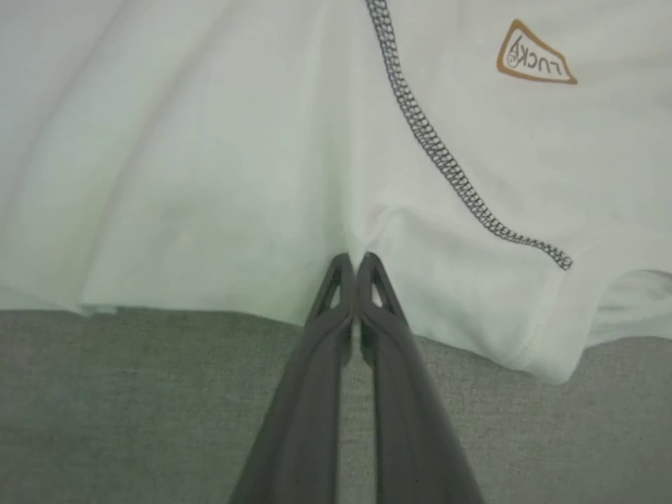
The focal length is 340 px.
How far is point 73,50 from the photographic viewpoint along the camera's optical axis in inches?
3.76

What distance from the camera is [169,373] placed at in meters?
0.107

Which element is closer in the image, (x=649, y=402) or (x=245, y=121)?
(x=245, y=121)

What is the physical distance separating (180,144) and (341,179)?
50 millimetres

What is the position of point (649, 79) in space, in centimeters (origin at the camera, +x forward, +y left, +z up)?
(15.7, -15.8, 8.7)

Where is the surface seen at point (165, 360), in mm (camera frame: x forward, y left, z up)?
(106, 52, -33)

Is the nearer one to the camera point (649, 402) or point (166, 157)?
point (166, 157)

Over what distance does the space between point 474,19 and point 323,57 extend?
71 mm

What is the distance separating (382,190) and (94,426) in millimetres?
116

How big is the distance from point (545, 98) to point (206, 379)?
17.5cm

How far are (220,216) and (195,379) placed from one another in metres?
0.052

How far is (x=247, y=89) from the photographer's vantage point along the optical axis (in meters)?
0.107

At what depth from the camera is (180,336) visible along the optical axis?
0.107m

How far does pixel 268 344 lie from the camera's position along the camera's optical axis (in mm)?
113

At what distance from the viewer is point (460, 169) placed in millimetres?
130

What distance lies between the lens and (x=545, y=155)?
0.468 feet

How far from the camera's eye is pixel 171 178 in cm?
10.1

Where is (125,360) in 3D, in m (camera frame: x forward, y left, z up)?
(0.104, 0.063, -0.033)

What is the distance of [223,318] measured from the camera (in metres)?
0.111

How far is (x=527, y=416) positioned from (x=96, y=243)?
17.0cm
